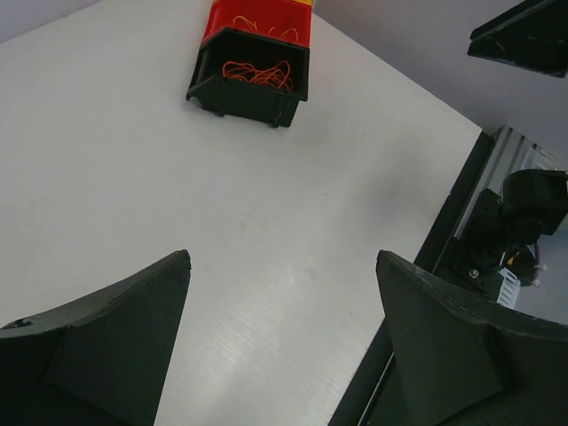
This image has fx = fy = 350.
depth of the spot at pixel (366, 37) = 78cm.
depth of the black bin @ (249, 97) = 53cm.
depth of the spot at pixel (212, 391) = 38cm.
